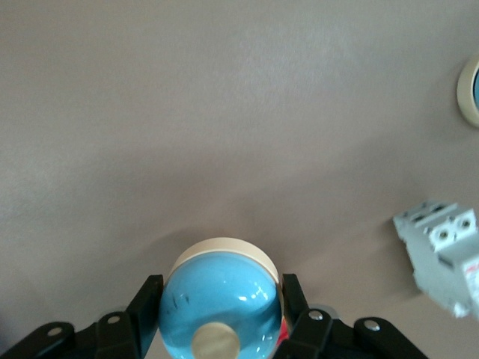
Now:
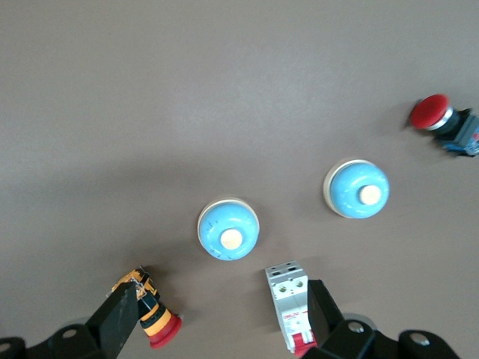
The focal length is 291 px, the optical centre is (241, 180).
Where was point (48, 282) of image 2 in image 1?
[120, 283]
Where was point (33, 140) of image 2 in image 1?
[64, 95]
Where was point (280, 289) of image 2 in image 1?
[440, 235]
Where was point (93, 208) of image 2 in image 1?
[160, 175]
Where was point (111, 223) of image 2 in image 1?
[186, 191]
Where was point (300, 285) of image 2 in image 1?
[467, 224]
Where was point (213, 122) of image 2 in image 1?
[301, 26]
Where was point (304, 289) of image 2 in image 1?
[473, 228]
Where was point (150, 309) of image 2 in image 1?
hidden
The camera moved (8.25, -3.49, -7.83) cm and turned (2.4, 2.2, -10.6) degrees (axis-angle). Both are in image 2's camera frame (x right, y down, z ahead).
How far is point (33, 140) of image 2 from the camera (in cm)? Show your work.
Same point in image 1: (64, 95)
Lens distortion: small
Corrected for the turn = (64, 95) rotated by (-2.4, -2.2, 10.6) degrees = (69, 74)
Shift in y = 74 - 140 = -66 px
Pixels from centre = 74 - 180 = -106 px
Depth = (focal length * move down - pixels from centre * move ahead) / shift = (291 * (-3.49) - (-106) * (-7.83)) / (-66) = (-1015.59 - 829.98) / (-66) = -1845.57 / (-66) = 28.0 cm
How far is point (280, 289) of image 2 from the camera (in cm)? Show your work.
Same point in image 1: (440, 235)
Lens distortion: small
Corrected for the turn = (440, 235) rotated by (-2.4, -2.2, 10.6) degrees = (412, 281)
Shift in x = 412 - 280 = 132 px
Pixels from centre = 412 - 241 = 171 px
Depth = (focal length * move right - pixels from centre * move ahead) / shift = (291 * 8.25 - 171 * (-7.83)) / 132 = (2400.75 - (-1338.93)) / 132 = 3739.68 / 132 = 28.3 cm
